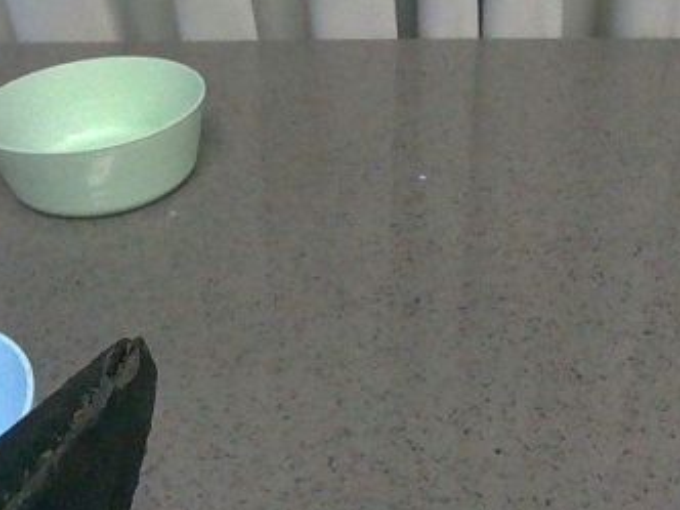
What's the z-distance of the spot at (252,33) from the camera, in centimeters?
Around 64.1 cm
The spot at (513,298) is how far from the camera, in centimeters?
Around 35.5 cm
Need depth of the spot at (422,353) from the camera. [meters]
Around 0.330 m
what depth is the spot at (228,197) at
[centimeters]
Around 43.5 cm
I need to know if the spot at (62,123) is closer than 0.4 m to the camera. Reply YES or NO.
NO
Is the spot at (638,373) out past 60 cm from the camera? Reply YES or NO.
NO
